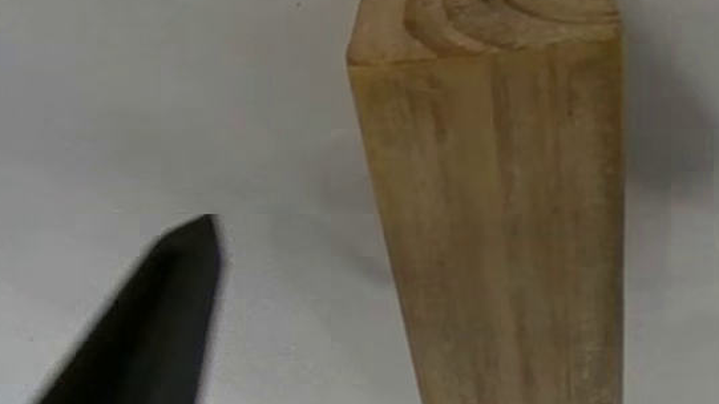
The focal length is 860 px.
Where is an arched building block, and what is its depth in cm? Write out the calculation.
Position in the image: (497, 186)
Edges: (374, 193), (623, 178)
Size in pixels = sqrt((623 - 374)^2 + (193 - 178)^2) = 249 px
True size: about 2.9 cm
Distance from the camera = focal length * true size / size in pixels = 860 * 2.9 / 249 = 10.0 cm
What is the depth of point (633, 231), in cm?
14.1
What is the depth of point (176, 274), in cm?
10.3
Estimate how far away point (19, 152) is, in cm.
13.2
